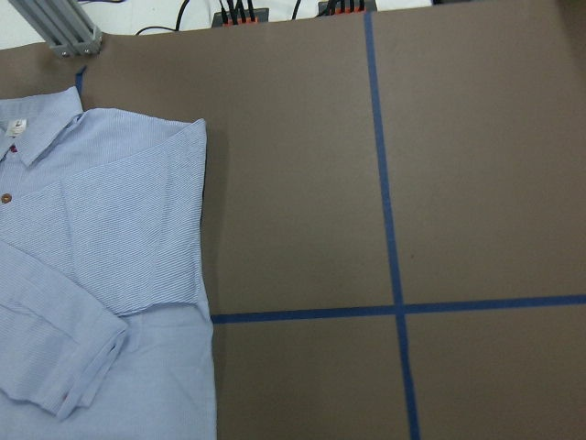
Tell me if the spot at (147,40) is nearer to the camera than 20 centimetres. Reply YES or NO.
NO

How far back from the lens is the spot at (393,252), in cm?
Approximately 47.3 centimetres

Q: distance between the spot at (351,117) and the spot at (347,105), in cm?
Approximately 1.8 centimetres

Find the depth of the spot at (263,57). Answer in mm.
Approximately 568 millimetres

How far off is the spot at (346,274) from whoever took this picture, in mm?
Approximately 470 millimetres

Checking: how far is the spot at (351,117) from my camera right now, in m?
Approximately 0.529 metres

